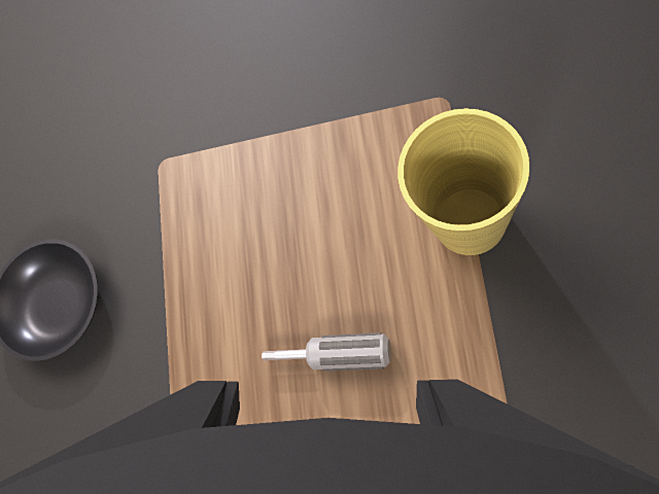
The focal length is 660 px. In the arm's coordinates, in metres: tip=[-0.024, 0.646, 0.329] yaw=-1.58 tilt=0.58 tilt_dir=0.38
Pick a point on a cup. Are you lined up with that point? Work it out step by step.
Cup: at (464, 177)
Where the gripper would land: (449, 408)
Offset right in the picture ≈ 0.019 m
Offset up in the picture ≈ 0.148 m
Picture right, in the arm's axes = (cos(yaw), sin(yaw)) = (cos(-1.58), sin(-1.58)) = (-0.009, -1.000)
Picture up, in the arm's axes = (-sin(yaw), cos(yaw)) = (1.000, -0.009)
Move = offset right × picture right + offset up × picture up = 0.019 × (-0.009, -1.000) + 0.148 × (1.000, -0.009) = (0.148, -0.020) m
Target = tip + move = (-0.024, 0.646) + (0.148, -0.020) = (0.124, 0.626) m
Distance to move = √(0.148² + (-0.020)²) = 0.149 m
Lined up (within 0.02 m)? 0.149 ≥ 0.02, so no
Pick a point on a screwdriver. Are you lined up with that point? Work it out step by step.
Screwdriver: at (341, 352)
Where the gripper would land: (449, 408)
Offset right in the picture ≈ -0.066 m
Offset up in the picture ≈ 0.035 m
Picture right, in the arm's axes = (cos(yaw), sin(yaw)) = (cos(-1.58), sin(-1.58)) = (-0.009, -1.000)
Picture up, in the arm's axes = (-sin(yaw), cos(yaw)) = (1.000, -0.009)
Move = offset right × picture right + offset up × picture up = -0.066 × (-0.009, -1.000) + 0.035 × (1.000, -0.009) = (0.036, 0.066) m
Target = tip + move = (-0.024, 0.646) + (0.036, 0.066) = (0.012, 0.712) m
Distance to move = √(0.036² + 0.066²) = 0.075 m
Lined up (within 0.02 m)? 0.075 ≥ 0.02, so no
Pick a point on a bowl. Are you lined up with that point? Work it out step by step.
Bowl: at (45, 300)
Where the gripper would land: (449, 408)
Offset right in the picture ≈ -0.306 m
Offset up in the picture ≈ 0.084 m
Picture right, in the arm's axes = (cos(yaw), sin(yaw)) = (cos(-1.58), sin(-1.58)) = (-0.009, -1.000)
Picture up, in the arm's axes = (-sin(yaw), cos(yaw)) = (1.000, -0.009)
Move = offset right × picture right + offset up × picture up = -0.306 × (-0.009, -1.000) + 0.084 × (1.000, -0.009) = (0.087, 0.305) m
Target = tip + move = (-0.024, 0.646) + (0.087, 0.305) = (0.063, 0.951) m
Distance to move = √(0.087² + 0.305²) = 0.317 m
Lined up (within 0.02 m)? 0.317 ≥ 0.02, so no
